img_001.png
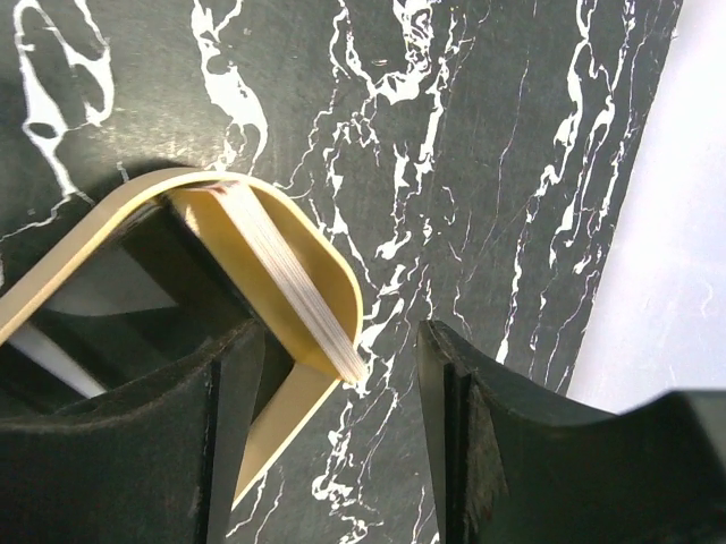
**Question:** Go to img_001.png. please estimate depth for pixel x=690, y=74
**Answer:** The depth is 13.8 in.

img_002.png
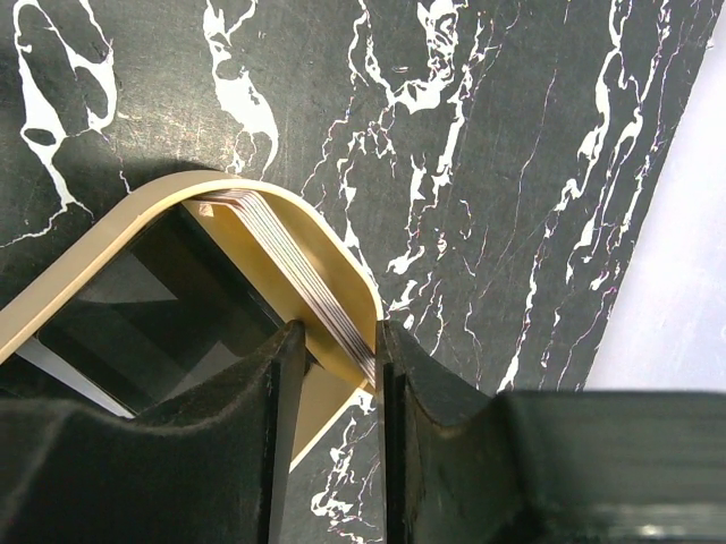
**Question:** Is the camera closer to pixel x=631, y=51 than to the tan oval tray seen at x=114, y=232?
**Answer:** No

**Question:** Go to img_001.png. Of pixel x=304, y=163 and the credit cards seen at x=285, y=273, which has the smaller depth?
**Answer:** The credit cards seen at x=285, y=273 is closer.

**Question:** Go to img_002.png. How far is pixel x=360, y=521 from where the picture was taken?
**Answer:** I'd say 10.5 in.

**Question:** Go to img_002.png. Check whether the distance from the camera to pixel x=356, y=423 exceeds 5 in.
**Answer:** Yes

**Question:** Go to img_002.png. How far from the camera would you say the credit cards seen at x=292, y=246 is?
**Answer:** Somewhere near 5.3 in.

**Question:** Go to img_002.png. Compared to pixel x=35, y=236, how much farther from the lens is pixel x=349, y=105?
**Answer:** Depth difference is 1.7 in.

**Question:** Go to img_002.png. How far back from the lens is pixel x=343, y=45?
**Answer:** Somewhere near 6.8 in.

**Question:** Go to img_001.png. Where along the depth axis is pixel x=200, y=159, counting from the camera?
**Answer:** I'd estimate 6.6 in.

